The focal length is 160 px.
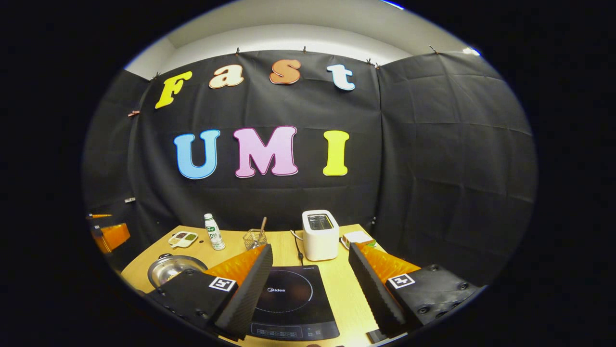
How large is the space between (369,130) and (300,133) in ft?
1.671

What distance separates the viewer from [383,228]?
1.032 meters

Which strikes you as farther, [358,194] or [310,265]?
[358,194]

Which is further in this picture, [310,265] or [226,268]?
[310,265]

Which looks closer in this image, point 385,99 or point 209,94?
point 209,94

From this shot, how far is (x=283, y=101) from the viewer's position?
85.0cm

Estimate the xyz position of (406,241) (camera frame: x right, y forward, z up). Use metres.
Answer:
(0.692, 0.825, -0.506)

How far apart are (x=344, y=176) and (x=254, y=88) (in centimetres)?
89.2

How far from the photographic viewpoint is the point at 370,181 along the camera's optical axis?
41.55 inches

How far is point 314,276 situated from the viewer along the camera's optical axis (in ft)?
1.264

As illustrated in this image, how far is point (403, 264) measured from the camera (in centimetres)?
7.9

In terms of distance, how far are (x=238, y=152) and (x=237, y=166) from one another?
98mm

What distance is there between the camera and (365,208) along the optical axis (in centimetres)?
108.3

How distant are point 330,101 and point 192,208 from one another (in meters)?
1.249

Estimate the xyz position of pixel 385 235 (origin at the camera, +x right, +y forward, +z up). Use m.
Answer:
(0.604, 1.007, -0.516)

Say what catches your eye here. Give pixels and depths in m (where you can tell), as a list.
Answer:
- boxy white toaster (320, 235): 0.508 m
- flat black glossy induction cooktop (291, 301)

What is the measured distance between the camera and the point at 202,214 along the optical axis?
820 mm

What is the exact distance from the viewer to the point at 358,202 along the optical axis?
3.470ft
